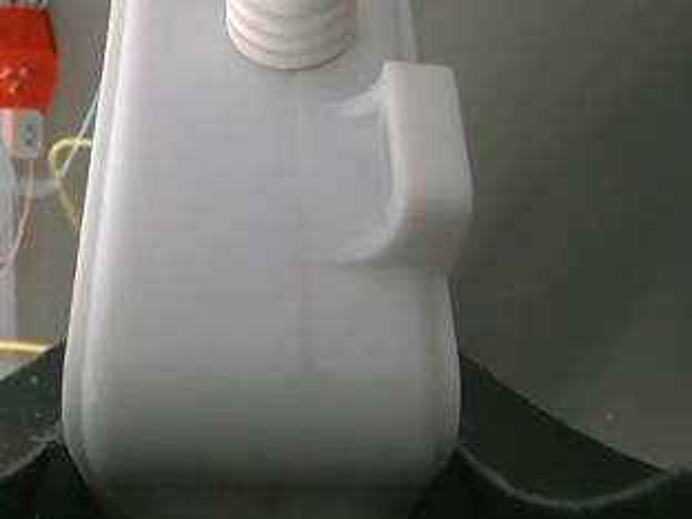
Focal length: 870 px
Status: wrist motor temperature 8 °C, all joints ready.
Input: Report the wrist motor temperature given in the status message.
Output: The wrist motor temperature is 8 °C.
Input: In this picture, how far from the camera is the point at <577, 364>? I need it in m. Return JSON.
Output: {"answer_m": 0.208}
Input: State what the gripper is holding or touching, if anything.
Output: The white plastic container sits between the dark gripper parts, but it isn't clear whether they are gripping it.
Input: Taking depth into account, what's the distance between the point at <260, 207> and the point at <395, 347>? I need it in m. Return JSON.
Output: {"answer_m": 0.016}
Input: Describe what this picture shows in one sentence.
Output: A large white plastic container with a handle and a ribbed cap or neck fills much of the view, with dark curved gripper parts along the bottom and an orange-red object, a pale plug-like piece and some cables at the left against a grey surface.
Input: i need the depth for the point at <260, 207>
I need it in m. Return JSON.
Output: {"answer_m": 0.075}
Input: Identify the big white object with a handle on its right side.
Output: It is a plastic container, like a jug or canister.
